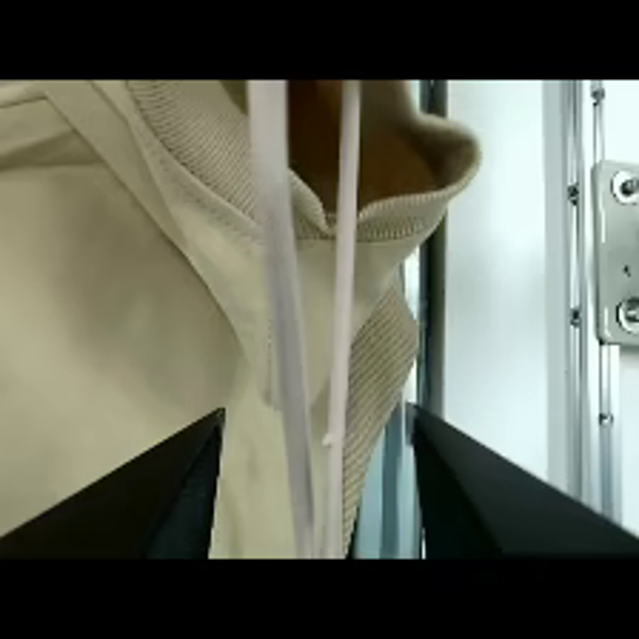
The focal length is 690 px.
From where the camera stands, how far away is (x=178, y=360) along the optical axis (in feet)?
0.954

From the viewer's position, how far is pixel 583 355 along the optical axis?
35.2 centimetres

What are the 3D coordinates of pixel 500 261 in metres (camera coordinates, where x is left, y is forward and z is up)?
(-0.103, 0.350, 0.036)

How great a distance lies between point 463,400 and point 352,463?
0.219 ft

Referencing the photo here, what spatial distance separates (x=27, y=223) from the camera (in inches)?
10.76

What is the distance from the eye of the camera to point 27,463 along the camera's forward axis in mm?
268

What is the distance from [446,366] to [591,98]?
16.7 cm

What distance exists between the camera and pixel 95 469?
0.275 meters

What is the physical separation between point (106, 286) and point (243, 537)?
0.121 meters

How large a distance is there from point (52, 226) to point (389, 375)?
16.0 centimetres

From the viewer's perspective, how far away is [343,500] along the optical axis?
1.037 feet

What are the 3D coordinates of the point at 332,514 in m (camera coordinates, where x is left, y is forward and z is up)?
(-0.015, 0.307, -0.082)

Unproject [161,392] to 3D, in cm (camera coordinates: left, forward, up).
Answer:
(5.7, 28.7, -2.6)

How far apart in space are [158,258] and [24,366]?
7.0 cm

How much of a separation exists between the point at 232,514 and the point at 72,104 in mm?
182

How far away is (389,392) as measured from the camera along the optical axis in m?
0.319

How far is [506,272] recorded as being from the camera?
1.150 ft

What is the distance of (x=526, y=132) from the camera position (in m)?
0.360
